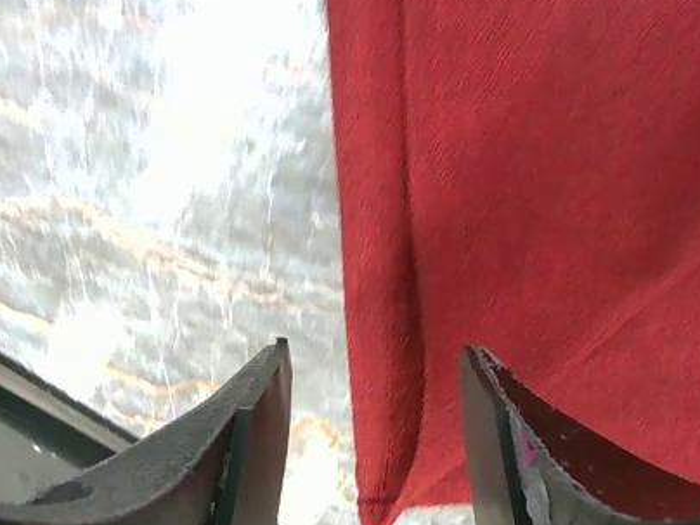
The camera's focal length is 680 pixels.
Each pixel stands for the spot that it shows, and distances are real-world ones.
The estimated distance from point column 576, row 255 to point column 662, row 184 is 2.7cm.
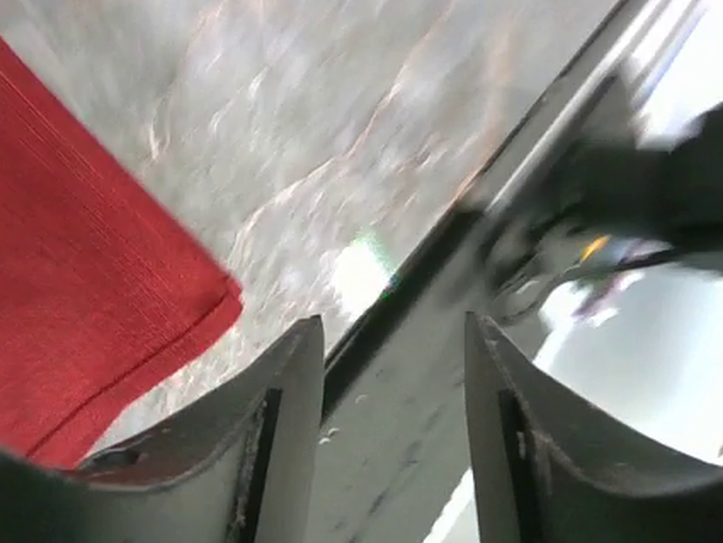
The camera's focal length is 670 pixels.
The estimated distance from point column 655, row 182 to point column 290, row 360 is 30.6cm.
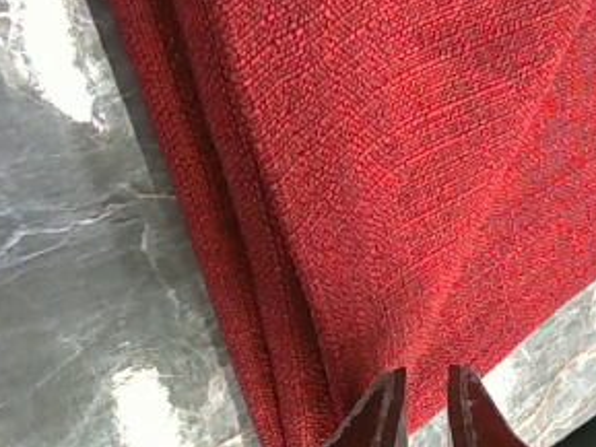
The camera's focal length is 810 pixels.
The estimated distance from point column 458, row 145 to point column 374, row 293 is 3.3cm.
